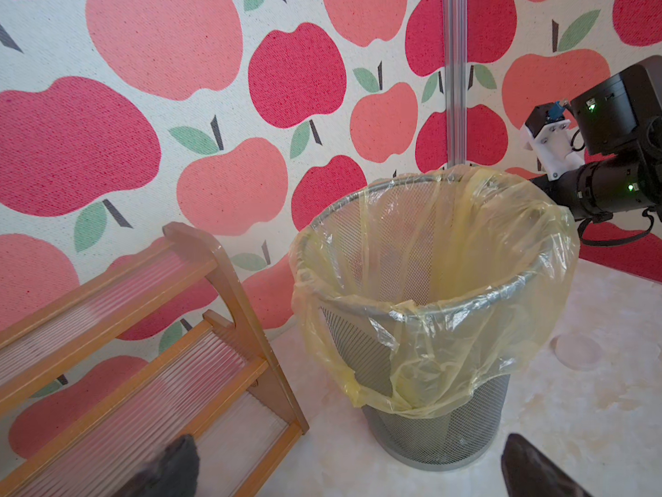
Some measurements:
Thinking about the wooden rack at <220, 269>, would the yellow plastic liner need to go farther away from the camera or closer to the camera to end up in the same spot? closer
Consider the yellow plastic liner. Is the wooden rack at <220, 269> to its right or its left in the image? left
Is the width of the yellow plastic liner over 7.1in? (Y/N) Y
